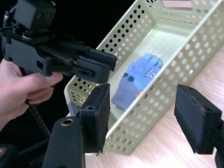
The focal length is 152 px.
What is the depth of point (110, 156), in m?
0.29
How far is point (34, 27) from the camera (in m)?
0.18
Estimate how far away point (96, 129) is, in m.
0.08
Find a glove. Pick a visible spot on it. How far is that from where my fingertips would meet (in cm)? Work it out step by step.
Where the fingertips would meet: pixel (139, 95), depth ≈ 11.2 cm
Glove: pixel (137, 82), depth ≈ 30.2 cm
Forward = object depth - fingertip depth = 30.2 - 11.2 = 19.0 cm
Right of the fingertips ≈ 1.1 cm
Down from the fingertips ≈ -1.3 cm
Straight-line distance = sqrt(forward^2 + right^2 + down^2) = sqrt(19.0^2 + 1.1^2 + (-1.3)^2) = 19.1 cm
